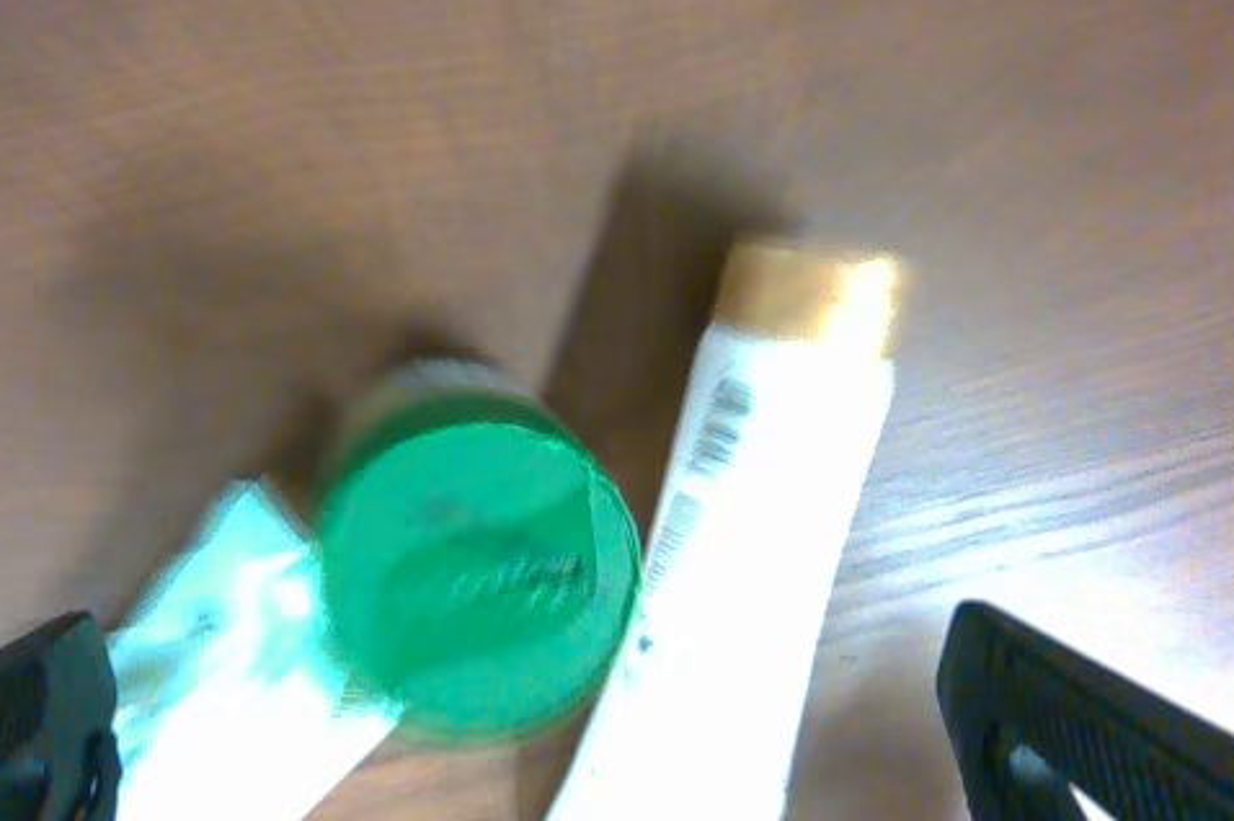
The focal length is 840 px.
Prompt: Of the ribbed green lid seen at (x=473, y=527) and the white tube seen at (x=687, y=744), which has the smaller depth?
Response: ribbed green lid

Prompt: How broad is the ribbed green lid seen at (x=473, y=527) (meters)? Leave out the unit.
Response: 0.061

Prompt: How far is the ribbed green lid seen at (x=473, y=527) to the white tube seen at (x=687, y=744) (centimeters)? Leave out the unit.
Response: 10.8

